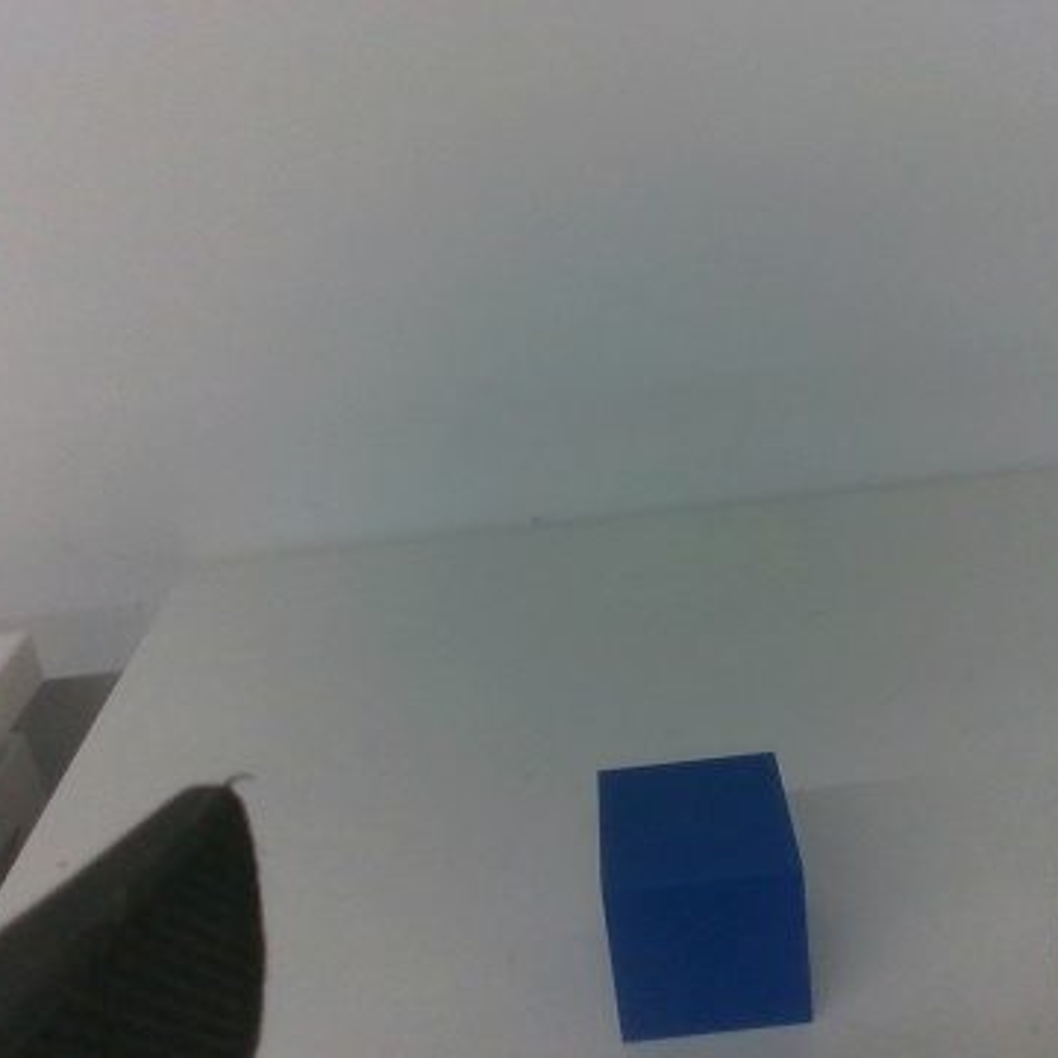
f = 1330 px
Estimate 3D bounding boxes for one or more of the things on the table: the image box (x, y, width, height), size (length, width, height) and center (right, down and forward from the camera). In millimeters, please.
1. blue cube: [597, 752, 214, 291]; [48, 45, 56]; [46, 100, 346] mm

